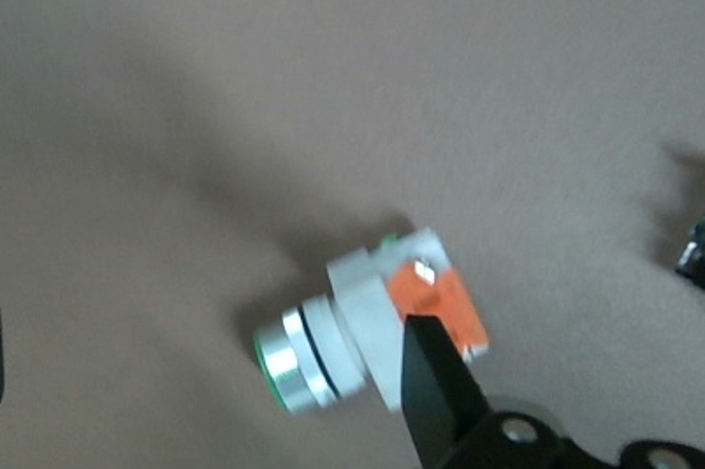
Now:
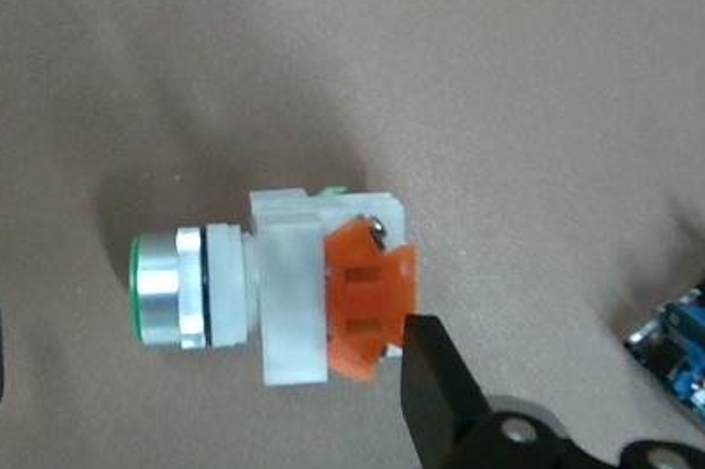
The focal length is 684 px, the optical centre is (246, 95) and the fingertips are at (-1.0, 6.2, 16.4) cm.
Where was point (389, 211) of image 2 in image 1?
[430, 244]
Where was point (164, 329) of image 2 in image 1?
[300, 395]
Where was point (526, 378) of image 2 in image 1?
[606, 328]
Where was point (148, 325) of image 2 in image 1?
[287, 396]
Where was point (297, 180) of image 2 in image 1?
[358, 242]
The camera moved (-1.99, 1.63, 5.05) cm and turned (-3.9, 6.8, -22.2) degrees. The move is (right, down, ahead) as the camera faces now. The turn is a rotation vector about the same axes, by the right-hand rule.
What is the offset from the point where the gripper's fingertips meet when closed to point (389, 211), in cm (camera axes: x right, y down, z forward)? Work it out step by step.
In image 1: (430, 244)
Lens distortion: small
Without the rotation = (430, 244) rotated by (3.9, -6.8, 22.2) degrees = (287, 236)
Shift in x = 287 - 389 = -102 px
Pixels from centre = 287 - 246 = 41 px
Depth = (focal length · move right - pixels from centre · move ahead) / shift = (684 · (-1.99) - 41 · 5.05) / (-102) = (-1361.16 - 207.05) / (-102) = -1568.21 / (-102) = 15.4 cm
Right of the camera = (x - centre x) · depth / focal length = (389 - 246) · 15.4 / 684 = 3.2 cm
Down from the camera = (y - centre y) · depth / focal length = (211 - 95) · 15.4 / 684 = 2.6 cm
From the fingertips = (right, down, depth) - fingertips = (3.2, 2.6, 15.4) - (-1.0, 6.2, 16.4) = (4.2, -3.6, -1.0) cm
Would the fingertips close on that exact spot? no
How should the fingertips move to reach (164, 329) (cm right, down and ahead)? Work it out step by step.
In image 1: (300, 395)
Lens distortion: small
Without the rotation = (300, 395) rotated by (3.9, -6.8, 22.2) degrees = (114, 327)
Shift in x = 114 - 164 = -50 px
Pixels from centre = 114 - 246 = -132 px
Depth = (focal length · move right - pixels from centre · move ahead) / shift = (684 · (-1.99) - (-132) · 5.05) / (-50) = (-1361.16 - (-666.6)) / (-50) = -694.56 / (-50) = 13.9 cm
Right of the camera = (x - centre x) · depth / focal length = (164 - 246) · 13.9 / 684 = -1.7 cm
Down from the camera = (y - centre y) · depth / focal length = (329 - 95) · 13.9 / 684 = 4.8 cm
From the fingertips = (right, down, depth) - fingertips = (-1.7, 4.8, 13.9) - (-1.0, 6.2, 16.4) = (-0.7, -1.4, -2.5) cm
Would the fingertips close on that exact spot? maybe
